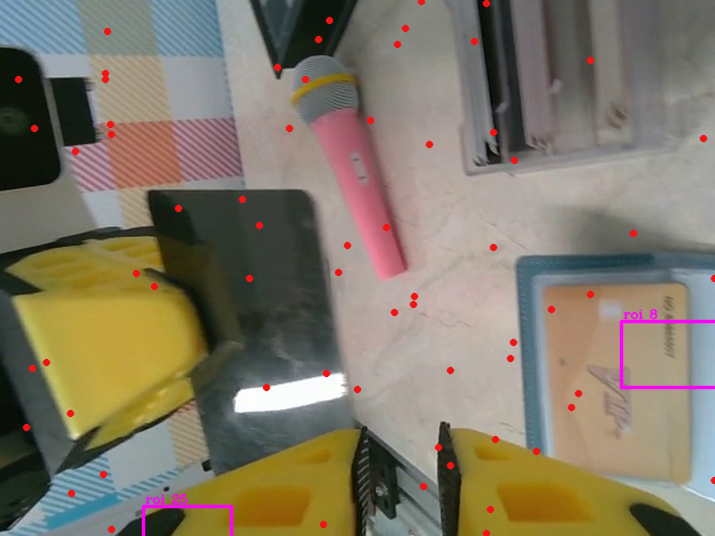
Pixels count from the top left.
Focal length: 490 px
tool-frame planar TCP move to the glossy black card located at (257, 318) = 3.2cm to the left, 1.4cm up
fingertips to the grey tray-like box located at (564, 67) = 5.4cm to the right, 6.0cm up, 10.7cm forward
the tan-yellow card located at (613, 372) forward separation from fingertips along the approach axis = 9.7cm
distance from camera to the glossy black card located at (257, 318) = 10.9cm
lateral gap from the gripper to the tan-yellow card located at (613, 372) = 8.9cm to the right
